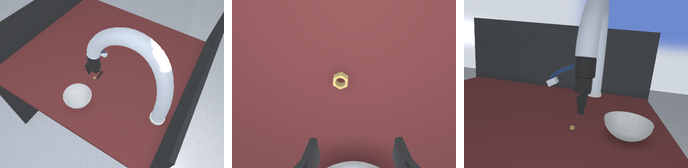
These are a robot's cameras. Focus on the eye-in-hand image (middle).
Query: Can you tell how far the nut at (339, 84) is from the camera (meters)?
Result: It's 0.173 m away.
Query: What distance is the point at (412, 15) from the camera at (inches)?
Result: It's about 5.3 in away.
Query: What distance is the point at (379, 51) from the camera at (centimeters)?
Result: Maybe 15.4 cm.
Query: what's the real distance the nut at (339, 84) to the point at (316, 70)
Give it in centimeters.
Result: The distance is about 2.9 cm.
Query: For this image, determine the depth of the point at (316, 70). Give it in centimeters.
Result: Around 17.1 cm.
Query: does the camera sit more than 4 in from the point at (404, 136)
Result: yes
